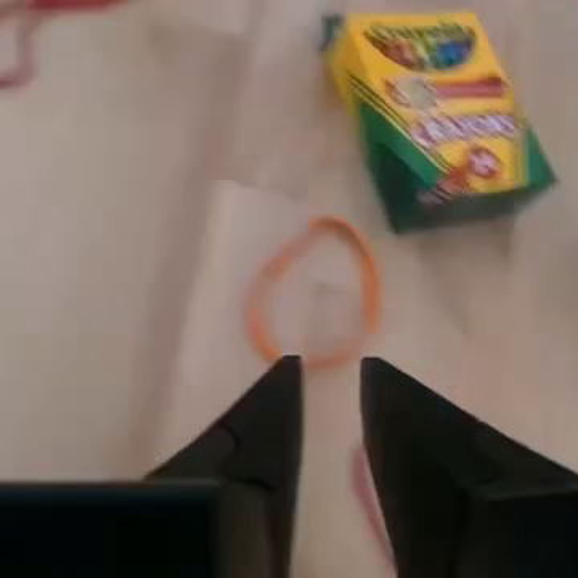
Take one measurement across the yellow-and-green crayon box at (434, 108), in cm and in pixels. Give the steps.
Actual size ≈ 7.4 cm
Edge pixels: (360, 138), (506, 79)
Size in pixels = √((506 - 360)² + (138 - 79)²) = 157 px
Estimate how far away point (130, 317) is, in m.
0.186
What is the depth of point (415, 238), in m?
0.228
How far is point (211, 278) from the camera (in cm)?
19.9
